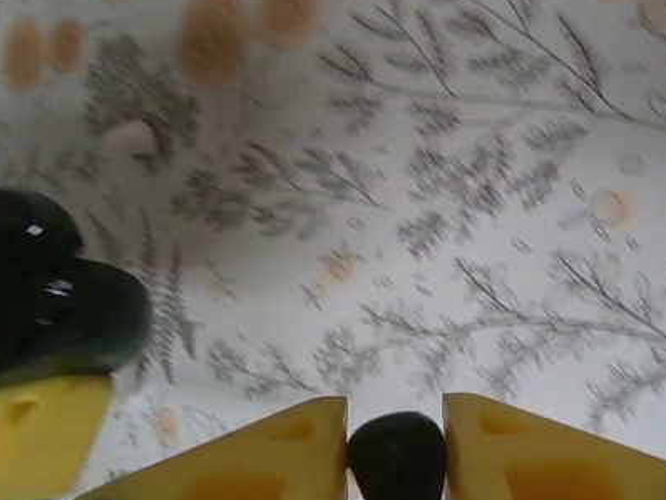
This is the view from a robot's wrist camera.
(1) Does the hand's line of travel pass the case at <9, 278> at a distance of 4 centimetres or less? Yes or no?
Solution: no
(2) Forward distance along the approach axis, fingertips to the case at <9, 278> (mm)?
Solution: 53 millimetres more.
